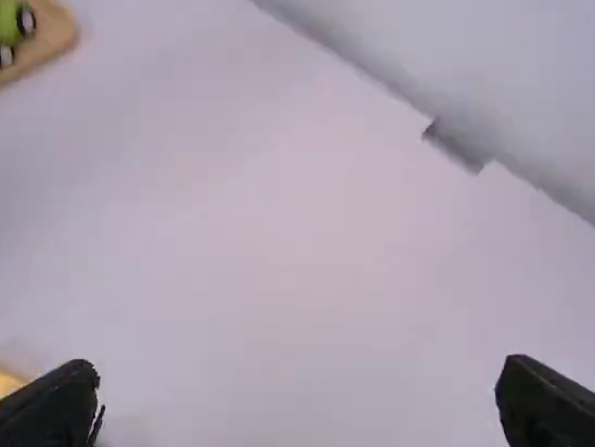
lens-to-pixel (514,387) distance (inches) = 3.5
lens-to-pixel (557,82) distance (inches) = 13.9
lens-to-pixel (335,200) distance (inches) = 14.6
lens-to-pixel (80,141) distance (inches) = 14.6
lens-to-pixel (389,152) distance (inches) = 16.0
